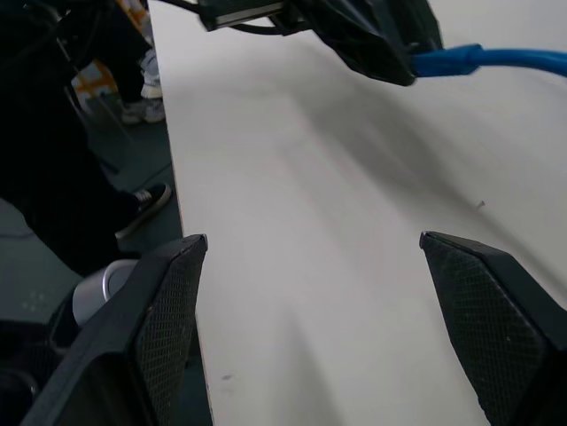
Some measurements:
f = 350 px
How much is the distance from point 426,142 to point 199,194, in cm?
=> roughly 16.1 centimeters
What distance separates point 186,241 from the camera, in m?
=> roughly 0.094 meters
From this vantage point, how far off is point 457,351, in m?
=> roughly 0.083 meters
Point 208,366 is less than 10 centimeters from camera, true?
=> no
